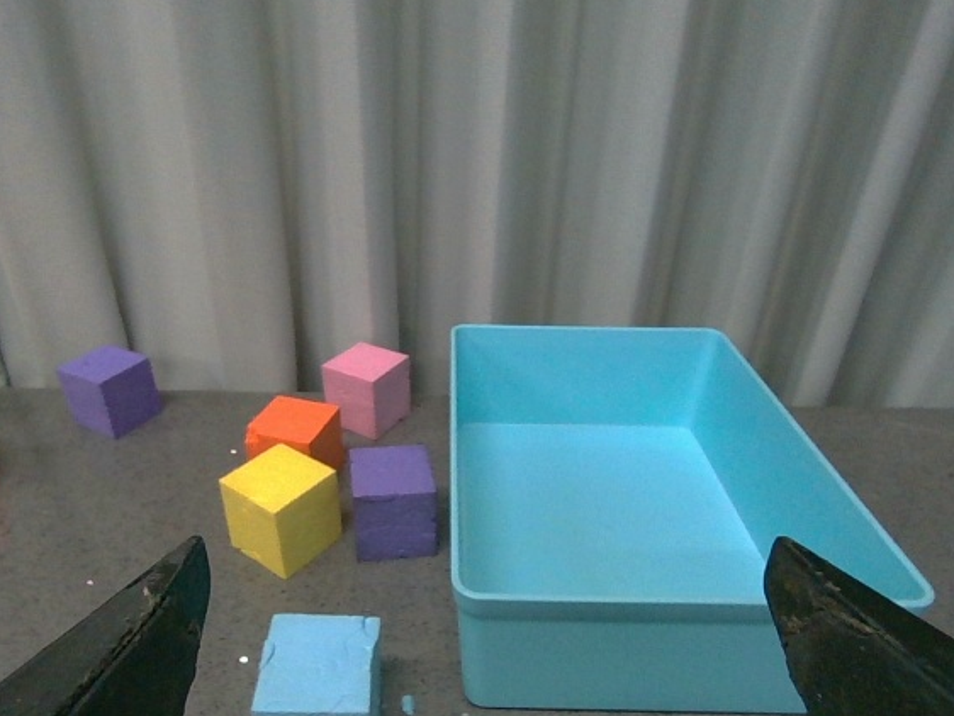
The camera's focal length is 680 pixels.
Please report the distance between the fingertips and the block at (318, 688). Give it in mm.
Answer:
276mm
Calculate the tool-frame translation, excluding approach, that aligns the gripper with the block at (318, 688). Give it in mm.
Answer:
left 59mm and down 226mm
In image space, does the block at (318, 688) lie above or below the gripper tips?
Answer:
below
